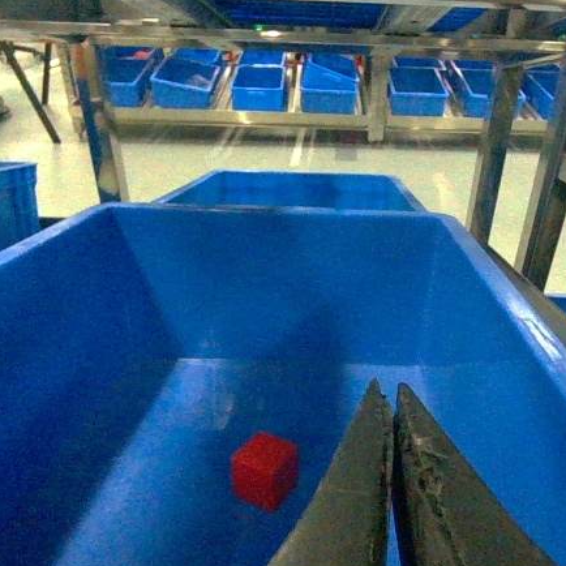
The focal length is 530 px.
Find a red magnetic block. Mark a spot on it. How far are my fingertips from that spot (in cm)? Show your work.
Where the fingertips would meet: pixel (389, 399), depth: about 10.1 cm
Red magnetic block: pixel (265, 464), depth: about 36.6 cm
Forward = object depth - fingertip depth = 36.6 - 10.1 = 26.5 cm
Right of the fingertips: about -6.4 cm
Down from the fingertips: about 10.6 cm
Straight-line distance = sqrt(forward^2 + right^2 + down^2) = sqrt(26.5^2 + (-6.4)^2 + 10.6^2) = 29.3 cm
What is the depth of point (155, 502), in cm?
38.2
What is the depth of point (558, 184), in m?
0.86
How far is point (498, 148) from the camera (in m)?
0.88
